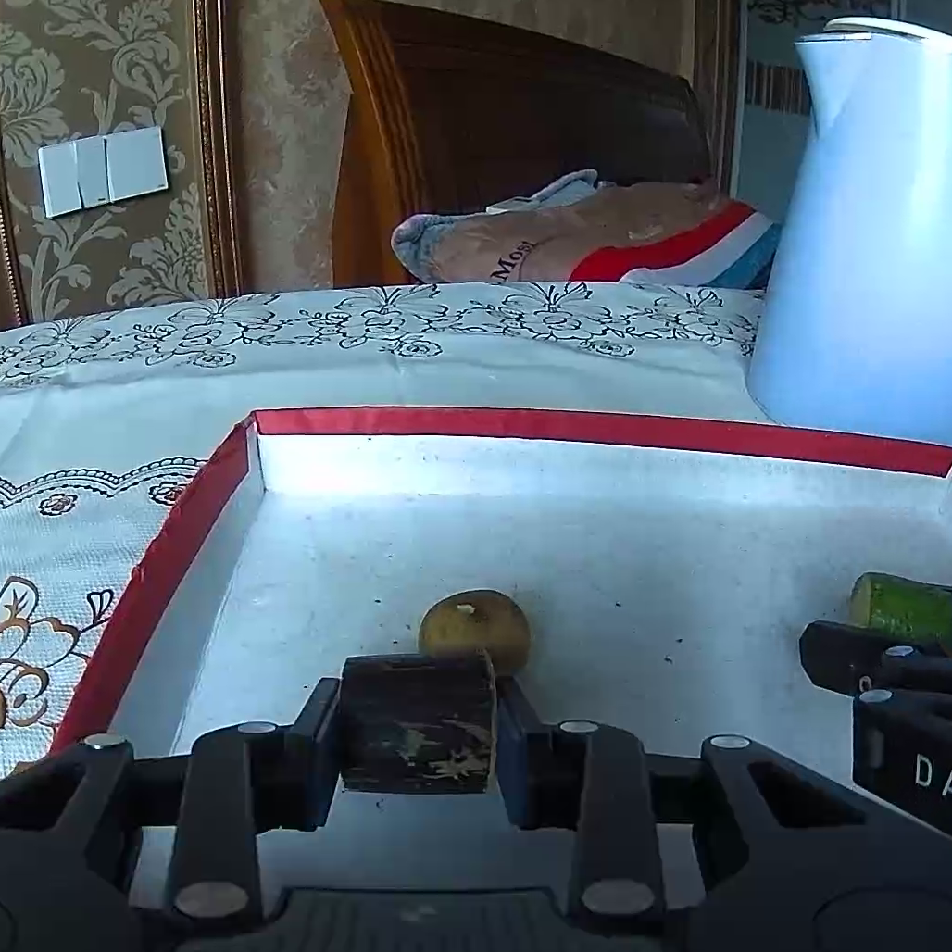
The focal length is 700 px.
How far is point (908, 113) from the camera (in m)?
0.219
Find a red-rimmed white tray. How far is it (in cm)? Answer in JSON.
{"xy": [607, 426], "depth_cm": 25.2}
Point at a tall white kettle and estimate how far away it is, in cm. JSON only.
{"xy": [895, 226], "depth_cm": 25.1}
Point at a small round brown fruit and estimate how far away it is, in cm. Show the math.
Position in the image: (473, 629)
Edge pixels: (426, 613), (530, 642)
Apparent span = √((530 − 426)² + (642 − 613)²) = 108 px
Real span ≈ 2.9 cm
Depth = focal length × real span / apparent span = 700 × 2.9 / 108 = 18.8 cm
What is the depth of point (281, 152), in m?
0.966
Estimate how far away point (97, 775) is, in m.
0.083
